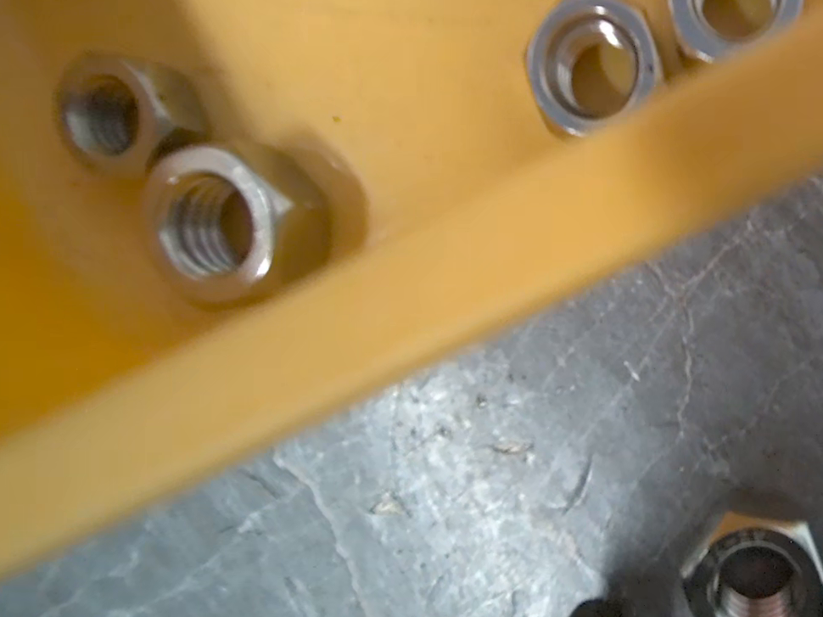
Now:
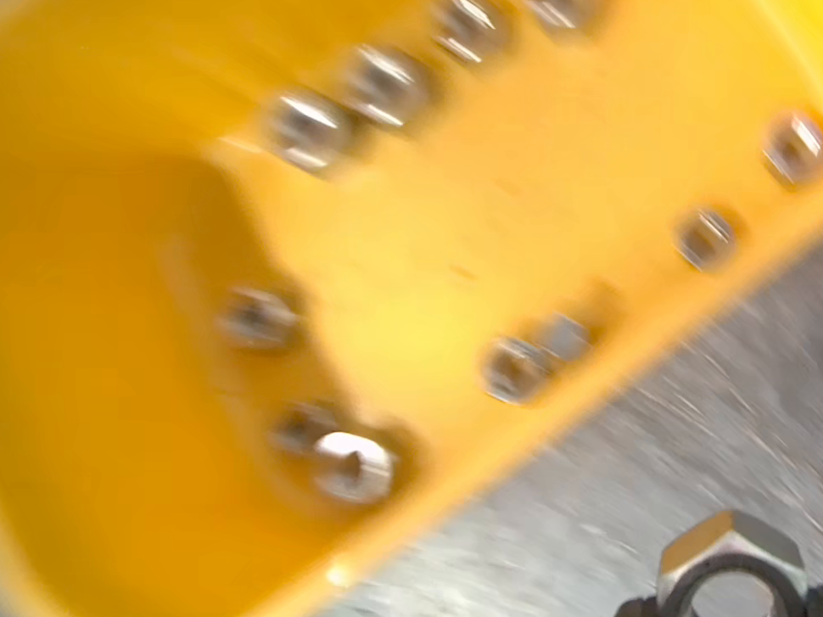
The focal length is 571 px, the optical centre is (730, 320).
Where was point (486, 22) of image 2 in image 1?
out of view
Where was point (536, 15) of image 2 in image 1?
out of view
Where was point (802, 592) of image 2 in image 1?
on the gripper
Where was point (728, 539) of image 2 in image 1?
moved
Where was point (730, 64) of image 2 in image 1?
out of view
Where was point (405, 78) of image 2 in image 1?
out of view
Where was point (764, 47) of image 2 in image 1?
out of view
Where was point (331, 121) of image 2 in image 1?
out of view
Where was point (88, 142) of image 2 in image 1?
out of view
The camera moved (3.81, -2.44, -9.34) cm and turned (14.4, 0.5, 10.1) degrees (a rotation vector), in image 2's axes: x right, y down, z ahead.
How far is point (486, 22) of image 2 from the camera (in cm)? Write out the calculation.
Same point in image 1: out of view, so can't triangulate
Estimated depth ≈ 20.3 cm
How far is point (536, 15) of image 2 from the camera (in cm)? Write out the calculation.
Same point in image 1: out of view, so can't triangulate
Estimated depth ≈ 20.5 cm
